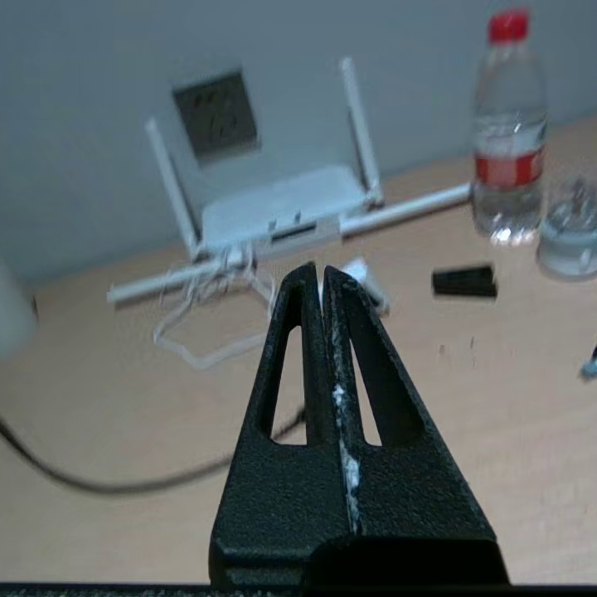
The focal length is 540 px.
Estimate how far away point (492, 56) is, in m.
0.501
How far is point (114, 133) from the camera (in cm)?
71.5
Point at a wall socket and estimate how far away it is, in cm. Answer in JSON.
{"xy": [211, 102], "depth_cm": 70.3}
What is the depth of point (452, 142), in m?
0.786
